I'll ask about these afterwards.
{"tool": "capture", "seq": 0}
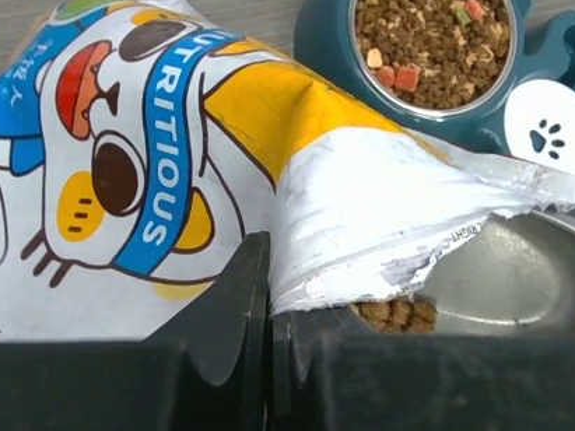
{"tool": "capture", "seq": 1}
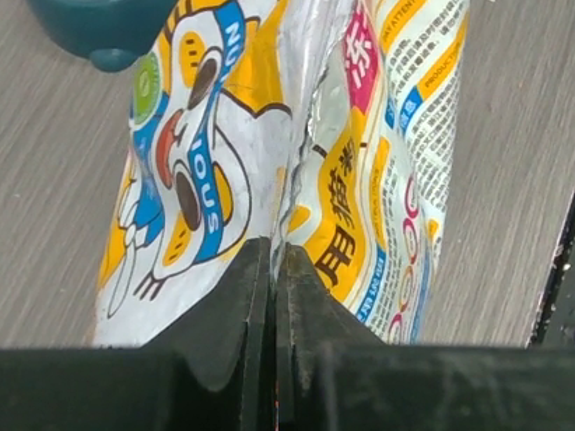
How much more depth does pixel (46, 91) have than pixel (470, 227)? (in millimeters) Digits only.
75
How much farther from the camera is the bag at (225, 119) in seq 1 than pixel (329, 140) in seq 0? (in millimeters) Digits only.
66
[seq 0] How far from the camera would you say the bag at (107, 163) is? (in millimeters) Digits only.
179
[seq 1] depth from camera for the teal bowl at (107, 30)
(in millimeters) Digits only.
443
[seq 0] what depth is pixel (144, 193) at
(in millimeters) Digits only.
169
